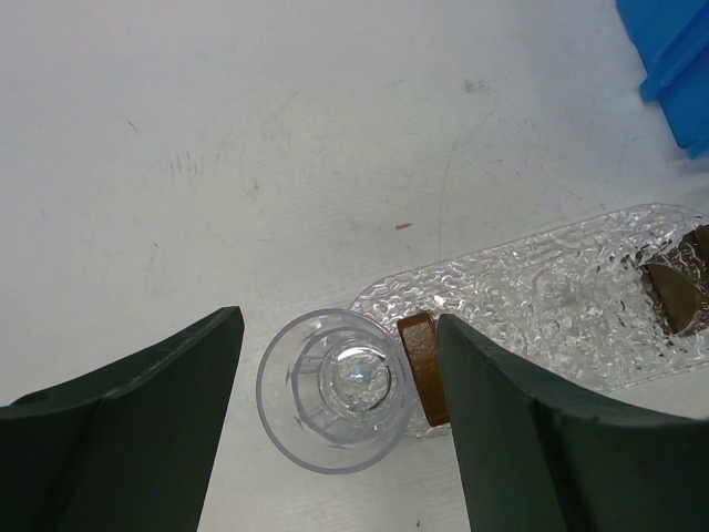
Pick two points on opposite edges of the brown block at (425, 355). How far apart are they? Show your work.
Actual span: about 5.8 cm
Endpoints: (413, 315), (445, 423)
Apparent span = sqrt((445 - 413)^2 + (423 - 315)^2) = 113 px
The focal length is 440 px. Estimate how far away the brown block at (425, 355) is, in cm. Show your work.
Depth = focal length * actual span / apparent span = 440 * 5.8 / 113 = 22.6 cm
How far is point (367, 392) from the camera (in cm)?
30.5
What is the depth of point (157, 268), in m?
0.35
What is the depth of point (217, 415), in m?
0.13
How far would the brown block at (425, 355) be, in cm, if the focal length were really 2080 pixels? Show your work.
Depth = focal length * actual span / apparent span = 2080 * 5.8 / 113 = 106.8 cm
